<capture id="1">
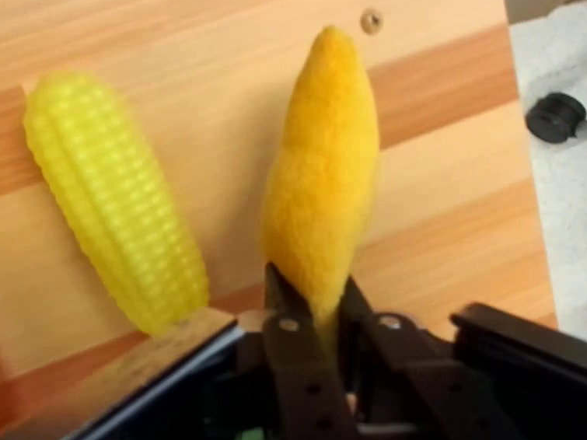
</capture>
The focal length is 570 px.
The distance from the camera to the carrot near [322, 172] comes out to 6.2 in.
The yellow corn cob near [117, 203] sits 6.3 in from the camera.
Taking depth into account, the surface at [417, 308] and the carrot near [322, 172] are 3.8 in apart.
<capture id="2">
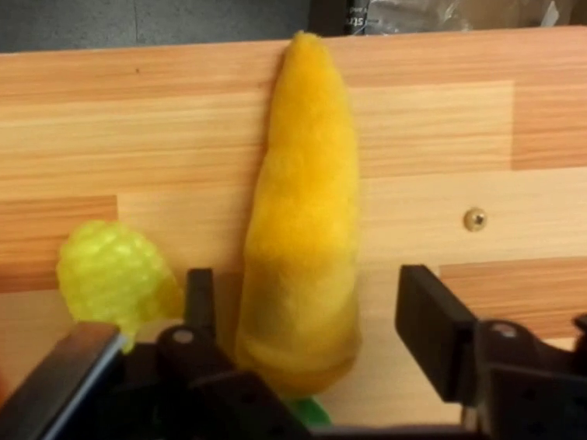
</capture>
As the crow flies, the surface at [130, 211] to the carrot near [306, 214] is 2.4 in.
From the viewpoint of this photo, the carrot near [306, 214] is 6.5 in away.
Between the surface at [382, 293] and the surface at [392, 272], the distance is 0.3 in.
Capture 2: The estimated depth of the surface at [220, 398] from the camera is 3.6 in.
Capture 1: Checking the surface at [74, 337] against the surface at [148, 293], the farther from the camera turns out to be the surface at [74, 337].
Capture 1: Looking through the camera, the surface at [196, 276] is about 6.8 in away.
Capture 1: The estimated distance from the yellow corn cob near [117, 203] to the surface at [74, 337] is 2.4 in.
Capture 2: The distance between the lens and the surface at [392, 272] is 8.0 in.
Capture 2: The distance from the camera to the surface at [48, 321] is 7.2 in.
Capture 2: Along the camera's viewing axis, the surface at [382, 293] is 8.0 in out.
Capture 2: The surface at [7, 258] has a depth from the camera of 7.1 in.
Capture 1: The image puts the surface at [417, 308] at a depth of 9.1 in.
